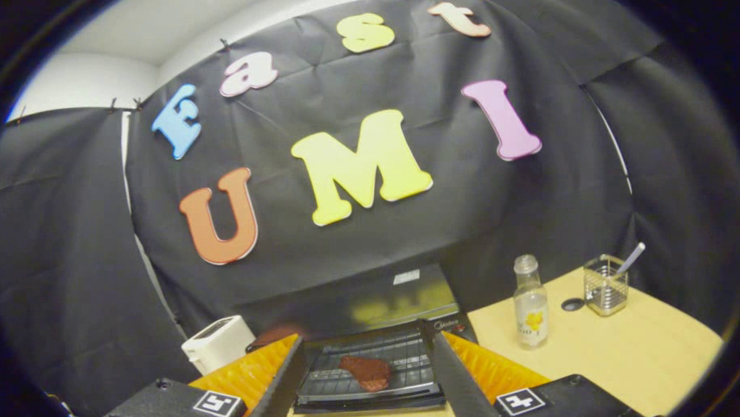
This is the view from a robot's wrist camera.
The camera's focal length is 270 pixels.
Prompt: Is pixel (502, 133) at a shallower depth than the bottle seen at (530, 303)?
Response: no

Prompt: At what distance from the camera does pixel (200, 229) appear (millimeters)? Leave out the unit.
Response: 765

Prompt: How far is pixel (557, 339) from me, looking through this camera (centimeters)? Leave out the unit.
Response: 32.2

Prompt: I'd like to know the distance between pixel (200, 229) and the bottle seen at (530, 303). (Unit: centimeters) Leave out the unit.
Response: 96.7

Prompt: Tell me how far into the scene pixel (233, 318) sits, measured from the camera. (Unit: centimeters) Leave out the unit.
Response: 61.6

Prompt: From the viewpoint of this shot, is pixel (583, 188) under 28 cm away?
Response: no

